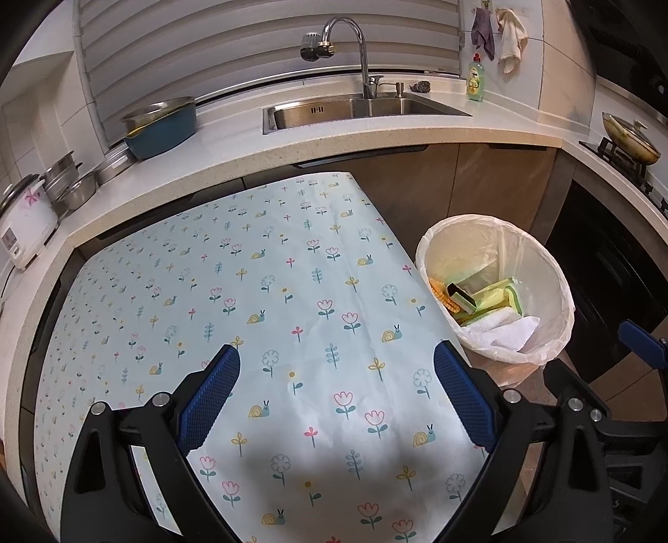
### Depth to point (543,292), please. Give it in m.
0.312 m.

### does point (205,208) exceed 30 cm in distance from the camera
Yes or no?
Yes.

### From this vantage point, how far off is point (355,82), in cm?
82.1 cm.

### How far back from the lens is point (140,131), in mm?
513 mm.

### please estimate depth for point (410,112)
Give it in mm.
803 mm.

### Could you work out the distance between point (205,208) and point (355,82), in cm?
80.9 cm.

